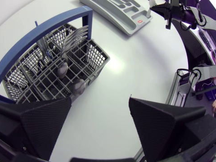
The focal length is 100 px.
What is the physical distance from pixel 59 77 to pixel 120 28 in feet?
1.07

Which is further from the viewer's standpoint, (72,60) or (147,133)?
(72,60)

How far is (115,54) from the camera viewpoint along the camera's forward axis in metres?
0.36

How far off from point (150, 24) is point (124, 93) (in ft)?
1.43

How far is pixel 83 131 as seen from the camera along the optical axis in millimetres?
267

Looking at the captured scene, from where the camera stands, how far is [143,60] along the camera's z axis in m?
0.39

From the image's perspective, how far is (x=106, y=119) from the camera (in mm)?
294

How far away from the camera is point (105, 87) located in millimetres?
320

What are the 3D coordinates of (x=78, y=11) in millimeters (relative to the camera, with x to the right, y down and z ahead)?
(-41, -100, 116)

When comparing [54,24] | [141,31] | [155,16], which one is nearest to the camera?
[54,24]

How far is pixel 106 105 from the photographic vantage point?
30.6cm

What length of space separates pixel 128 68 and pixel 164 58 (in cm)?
22.7

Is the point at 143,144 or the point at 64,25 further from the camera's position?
the point at 64,25

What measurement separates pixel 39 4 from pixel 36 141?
63.2 cm

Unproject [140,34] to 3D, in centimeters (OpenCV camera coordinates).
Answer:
(15.8, -21.6, 43.2)

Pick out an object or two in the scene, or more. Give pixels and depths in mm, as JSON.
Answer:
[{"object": "blue handle", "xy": [30, 42], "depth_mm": 83}, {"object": "organizer", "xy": [118, 14], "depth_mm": 411}]

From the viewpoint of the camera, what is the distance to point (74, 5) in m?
0.39

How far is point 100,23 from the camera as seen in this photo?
1.274ft
